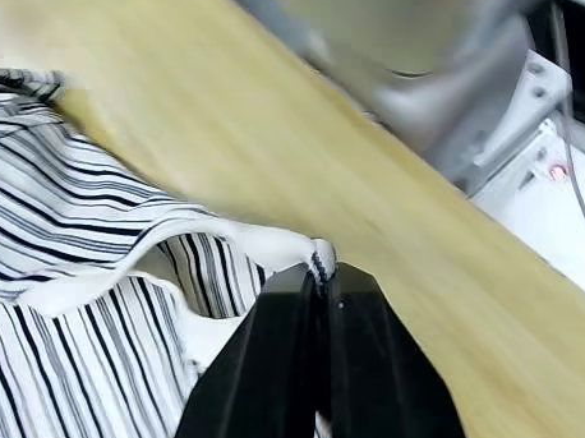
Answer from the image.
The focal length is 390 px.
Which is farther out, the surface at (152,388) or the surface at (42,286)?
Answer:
The surface at (42,286)
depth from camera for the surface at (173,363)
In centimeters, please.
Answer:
About 16.9 cm
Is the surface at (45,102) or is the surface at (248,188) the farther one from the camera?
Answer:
The surface at (45,102)
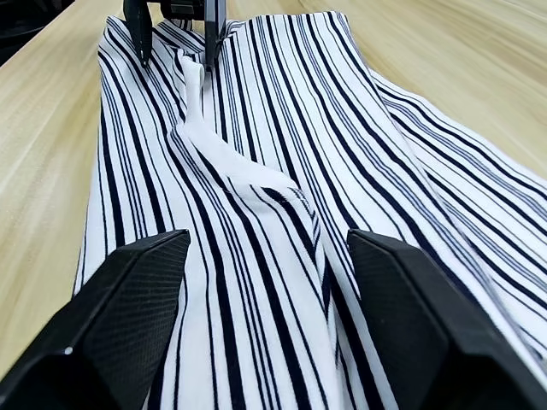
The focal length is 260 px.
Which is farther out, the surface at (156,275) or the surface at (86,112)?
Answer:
The surface at (86,112)
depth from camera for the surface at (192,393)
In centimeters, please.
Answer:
About 8.0 cm
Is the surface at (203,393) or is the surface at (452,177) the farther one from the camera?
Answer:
The surface at (452,177)
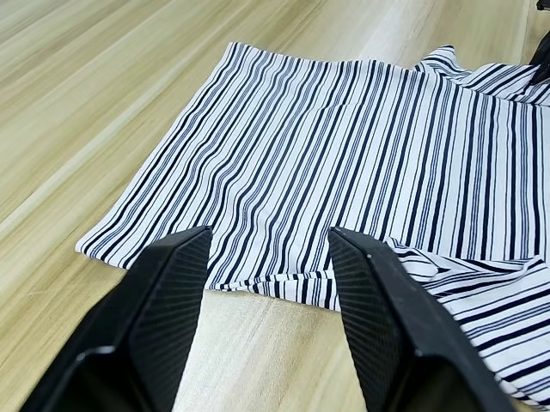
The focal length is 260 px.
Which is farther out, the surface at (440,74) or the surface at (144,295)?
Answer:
The surface at (440,74)
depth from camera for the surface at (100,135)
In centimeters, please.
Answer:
About 28.4 cm
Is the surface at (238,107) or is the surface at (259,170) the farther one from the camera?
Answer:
The surface at (238,107)
